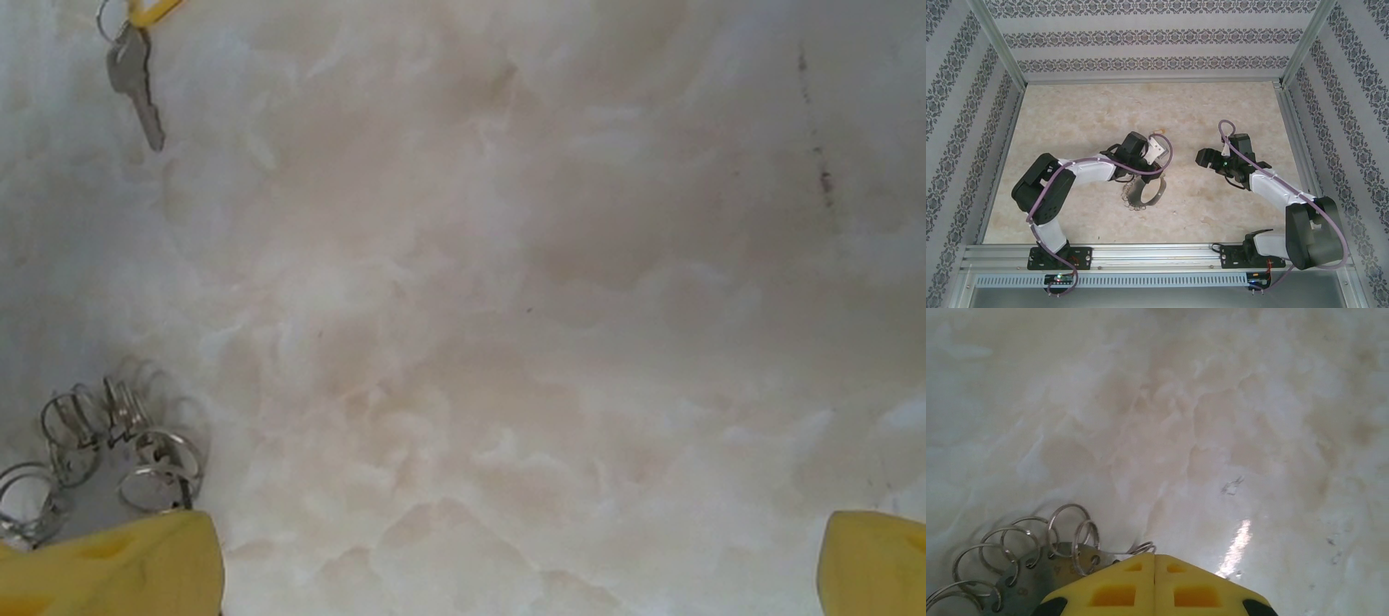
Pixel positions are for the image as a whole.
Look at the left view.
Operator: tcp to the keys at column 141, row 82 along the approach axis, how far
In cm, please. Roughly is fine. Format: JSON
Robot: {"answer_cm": 20}
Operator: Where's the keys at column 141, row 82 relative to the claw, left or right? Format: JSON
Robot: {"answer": "left"}
